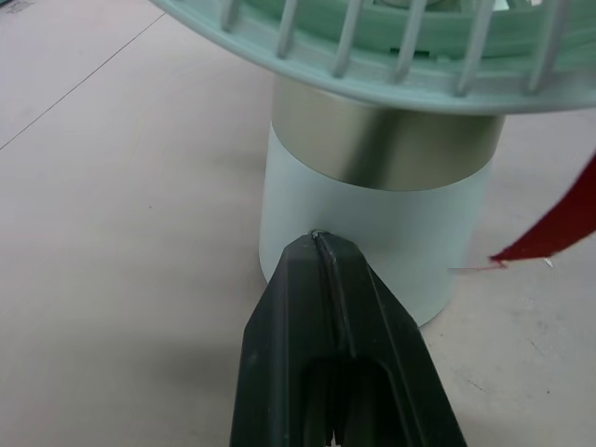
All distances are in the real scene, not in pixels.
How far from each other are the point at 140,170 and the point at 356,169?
13.5 centimetres

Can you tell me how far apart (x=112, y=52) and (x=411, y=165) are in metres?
0.276

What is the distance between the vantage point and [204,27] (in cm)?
6.3

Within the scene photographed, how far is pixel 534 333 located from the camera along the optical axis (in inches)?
4.90

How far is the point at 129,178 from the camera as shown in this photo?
7.03 inches

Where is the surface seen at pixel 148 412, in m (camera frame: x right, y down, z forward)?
(-0.045, 0.056, 0.106)

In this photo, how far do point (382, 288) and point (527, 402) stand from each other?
0.243 feet

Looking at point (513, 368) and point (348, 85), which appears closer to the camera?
point (348, 85)

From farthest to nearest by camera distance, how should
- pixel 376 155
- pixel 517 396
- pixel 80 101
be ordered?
pixel 80 101
pixel 517 396
pixel 376 155

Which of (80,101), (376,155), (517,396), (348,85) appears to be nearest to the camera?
(348,85)

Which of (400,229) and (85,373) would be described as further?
(85,373)

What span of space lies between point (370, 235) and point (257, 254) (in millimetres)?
61

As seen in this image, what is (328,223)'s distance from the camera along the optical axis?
97 millimetres

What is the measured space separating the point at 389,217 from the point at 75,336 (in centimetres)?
11.1

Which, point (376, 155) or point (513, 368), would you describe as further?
point (513, 368)

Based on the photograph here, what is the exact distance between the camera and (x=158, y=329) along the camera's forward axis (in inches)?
4.89

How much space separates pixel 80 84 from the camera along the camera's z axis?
0.798 feet

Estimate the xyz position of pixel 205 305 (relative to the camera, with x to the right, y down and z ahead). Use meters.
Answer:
(-0.034, 0.030, 0.130)

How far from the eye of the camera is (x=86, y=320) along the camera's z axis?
127 mm

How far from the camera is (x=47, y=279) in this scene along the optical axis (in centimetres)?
13.9

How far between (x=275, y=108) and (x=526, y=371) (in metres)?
0.113

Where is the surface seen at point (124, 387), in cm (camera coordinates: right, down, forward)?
(-5.4, 5.1, 11.1)

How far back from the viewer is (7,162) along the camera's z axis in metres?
0.190
